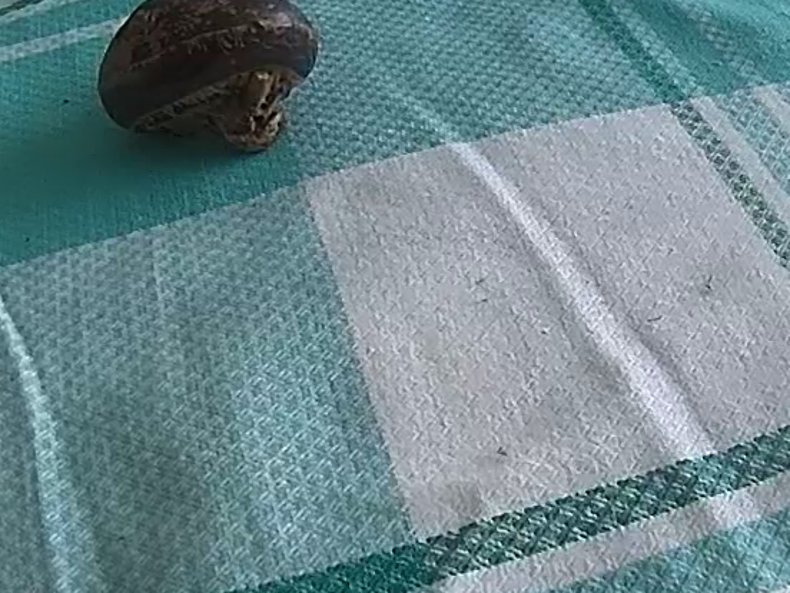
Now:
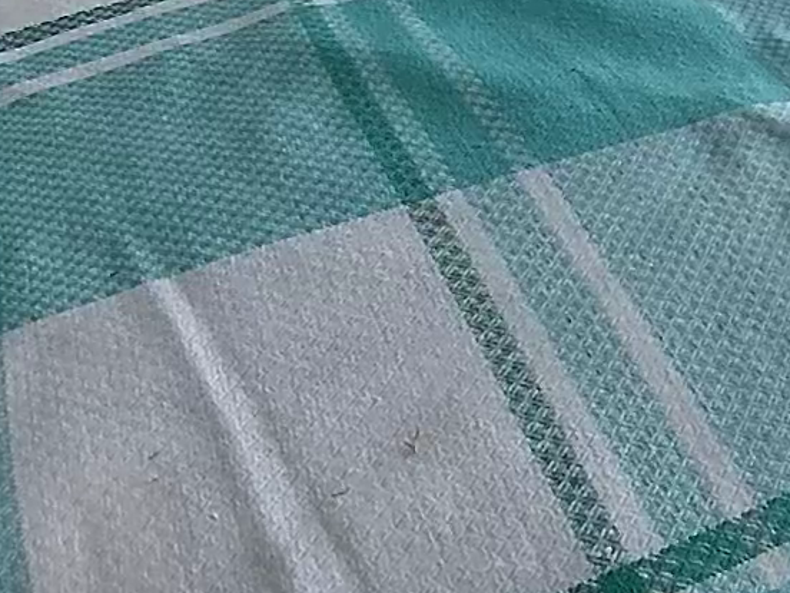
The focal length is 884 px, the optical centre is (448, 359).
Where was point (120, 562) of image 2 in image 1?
[460, 368]
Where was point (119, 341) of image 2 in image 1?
[429, 189]
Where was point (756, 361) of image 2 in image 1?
out of view
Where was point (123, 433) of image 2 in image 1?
[447, 263]
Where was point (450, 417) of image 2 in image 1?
[735, 266]
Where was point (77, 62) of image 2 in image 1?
out of view
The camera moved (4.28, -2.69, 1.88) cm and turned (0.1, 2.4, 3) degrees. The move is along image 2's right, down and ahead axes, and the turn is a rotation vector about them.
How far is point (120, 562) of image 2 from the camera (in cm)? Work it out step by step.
Same point in image 1: (460, 368)
Lens distortion: too large to triangulate
Depth by eye ≈ 11.7 cm
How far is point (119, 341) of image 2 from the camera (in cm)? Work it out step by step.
Same point in image 1: (429, 189)
Lens distortion: too large to triangulate
Depth by eye ≈ 13.9 cm
